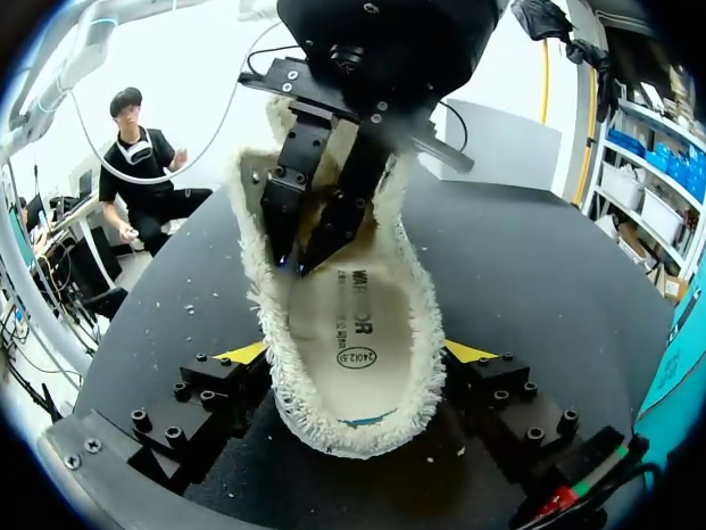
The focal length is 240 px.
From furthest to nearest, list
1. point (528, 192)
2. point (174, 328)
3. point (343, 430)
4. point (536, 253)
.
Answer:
1. point (528, 192)
2. point (536, 253)
3. point (174, 328)
4. point (343, 430)

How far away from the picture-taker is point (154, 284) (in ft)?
0.564

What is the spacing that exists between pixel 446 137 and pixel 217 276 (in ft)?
1.200

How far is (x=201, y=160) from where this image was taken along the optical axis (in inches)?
51.68

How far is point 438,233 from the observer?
0.227 metres

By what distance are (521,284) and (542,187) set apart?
38.2 centimetres

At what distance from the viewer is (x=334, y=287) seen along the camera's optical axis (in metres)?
0.136

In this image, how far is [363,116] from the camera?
100mm

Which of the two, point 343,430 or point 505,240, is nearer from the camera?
point 343,430

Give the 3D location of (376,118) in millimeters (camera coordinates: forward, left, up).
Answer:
(100, -11, 70)

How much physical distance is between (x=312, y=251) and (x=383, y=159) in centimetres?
6.4

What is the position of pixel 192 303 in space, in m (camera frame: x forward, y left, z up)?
(0.155, 0.125, -0.030)

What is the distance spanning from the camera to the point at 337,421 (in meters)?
0.074

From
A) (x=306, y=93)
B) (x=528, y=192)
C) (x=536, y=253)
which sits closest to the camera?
(x=306, y=93)

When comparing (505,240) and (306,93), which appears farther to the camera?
(505,240)

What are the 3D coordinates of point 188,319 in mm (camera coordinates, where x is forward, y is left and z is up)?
(143, 120, -40)

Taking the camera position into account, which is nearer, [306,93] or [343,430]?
[343,430]

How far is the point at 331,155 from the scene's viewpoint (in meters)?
0.136

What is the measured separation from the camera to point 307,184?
0.386ft

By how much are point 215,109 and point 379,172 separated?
5.432ft

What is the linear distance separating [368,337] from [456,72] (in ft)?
0.426

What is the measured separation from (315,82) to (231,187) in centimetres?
6.6

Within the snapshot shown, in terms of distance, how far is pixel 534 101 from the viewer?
3.511 feet
